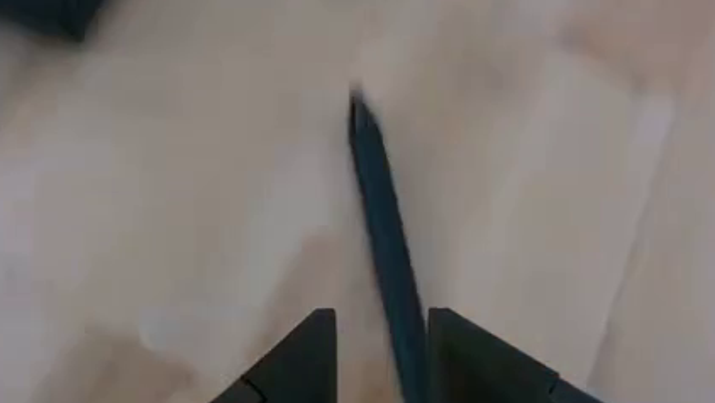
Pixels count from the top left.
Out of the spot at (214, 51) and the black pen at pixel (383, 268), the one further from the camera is the spot at (214, 51).
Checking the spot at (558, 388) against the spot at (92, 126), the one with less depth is the spot at (558, 388).
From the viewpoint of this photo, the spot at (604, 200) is 0.167 m away.
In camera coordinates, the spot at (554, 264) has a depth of 0.159 m.
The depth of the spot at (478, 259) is 0.158 m.
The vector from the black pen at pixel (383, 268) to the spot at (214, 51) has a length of 0.089 m.
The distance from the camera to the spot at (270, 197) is 0.160 m.
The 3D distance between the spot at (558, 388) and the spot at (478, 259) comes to 0.087 m.
